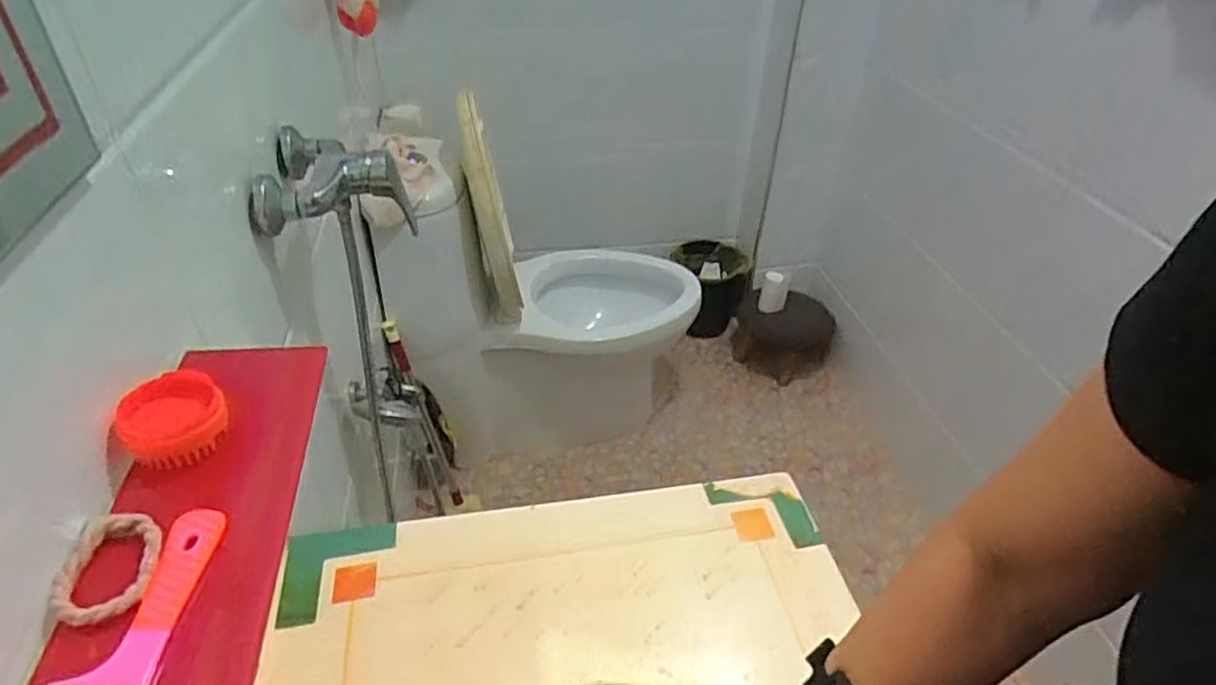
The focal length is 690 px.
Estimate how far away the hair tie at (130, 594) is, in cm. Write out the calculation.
Opposite edges: (143, 513), (74, 627)
True size ≈ 6.9 cm
Size in pixels = √((143 − 74)² + (627 − 513)²) = 133 px
Depth = focal length × true size ÷ size in pixels = 690 × 6.9 ÷ 133 = 35.8 cm
